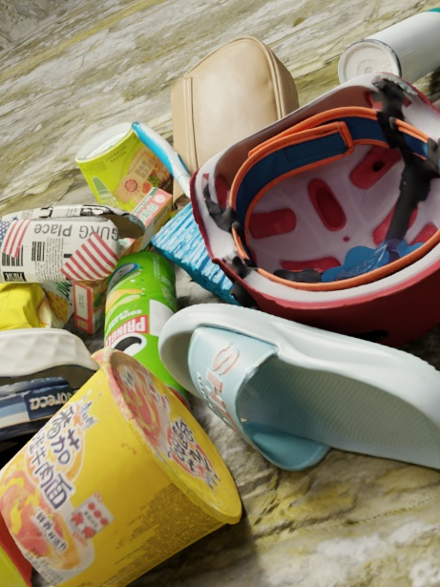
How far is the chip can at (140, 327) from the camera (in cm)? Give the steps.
Edge pixels: (157, 253), (172, 390)
Real span parallel to the image plane ≈ 12.1 cm
Span in the image = sqrt((172 - 157)^2 + (390 - 253)^2) = 138 px
Focal length ≈ 880 px
Depth = focal length * real span / span in the image = 880 * 12.1 / 138 = 77.2 cm
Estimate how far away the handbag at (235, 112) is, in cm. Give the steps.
Edge pixels: (173, 145), (289, 71)
Real span parallel to the image plane ≈ 15.0 cm
Span in the image = sqrt((289 - 173)^2 + (145 - 71)^2) = 138 px
Depth = focal length * real span / span in the image = 880 * 15.0 / 138 = 95.7 cm
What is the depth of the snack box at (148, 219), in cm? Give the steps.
Edge pixels: (161, 188), (76, 327)
Real span parallel to the image plane ≈ 17.2 cm
Span in the image = sqrt((161 - 76)^2 + (327 - 188)^2) = 163 px
Depth = focal length * real span / span in the image = 880 * 17.2 / 163 = 92.9 cm
